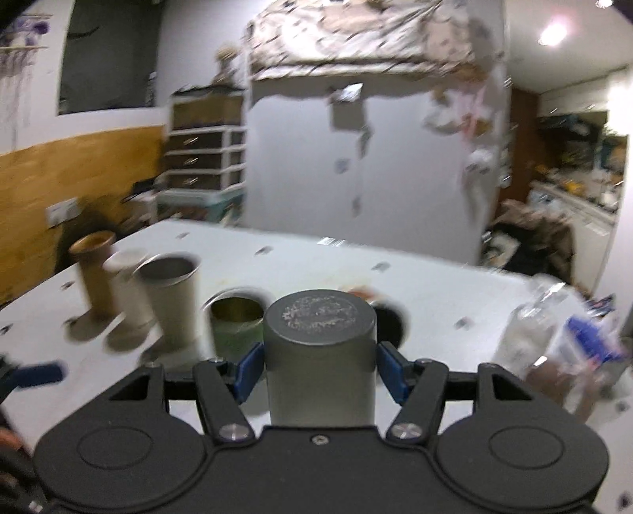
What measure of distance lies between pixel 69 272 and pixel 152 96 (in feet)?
4.193

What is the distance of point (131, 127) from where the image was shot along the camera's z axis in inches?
43.25

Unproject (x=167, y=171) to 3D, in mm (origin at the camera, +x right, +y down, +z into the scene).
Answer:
(-720, -481, 1167)

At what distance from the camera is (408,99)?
986 millimetres

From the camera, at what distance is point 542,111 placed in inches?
83.49

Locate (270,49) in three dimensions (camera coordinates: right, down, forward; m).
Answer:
(-0.230, -0.977, 0.987)

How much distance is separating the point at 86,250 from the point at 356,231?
1.102m

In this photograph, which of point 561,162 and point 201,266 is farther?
point 561,162

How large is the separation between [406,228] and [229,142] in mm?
840

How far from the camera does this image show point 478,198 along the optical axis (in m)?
1.072

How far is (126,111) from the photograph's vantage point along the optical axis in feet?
3.391

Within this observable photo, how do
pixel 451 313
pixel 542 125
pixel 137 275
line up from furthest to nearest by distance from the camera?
1. pixel 542 125
2. pixel 451 313
3. pixel 137 275

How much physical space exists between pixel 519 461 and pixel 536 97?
3.682m

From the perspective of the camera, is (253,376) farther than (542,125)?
No

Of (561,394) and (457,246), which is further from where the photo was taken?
(457,246)

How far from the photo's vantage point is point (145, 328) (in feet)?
1.193

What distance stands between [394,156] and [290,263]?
0.781m

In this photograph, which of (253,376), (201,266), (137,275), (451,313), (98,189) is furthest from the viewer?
(98,189)

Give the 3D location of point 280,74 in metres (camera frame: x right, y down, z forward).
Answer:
(-0.180, -0.850, 1.033)

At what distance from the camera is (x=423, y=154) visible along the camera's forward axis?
106.9 cm

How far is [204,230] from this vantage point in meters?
0.736

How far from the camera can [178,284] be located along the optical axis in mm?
297

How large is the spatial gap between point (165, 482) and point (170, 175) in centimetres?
141.3
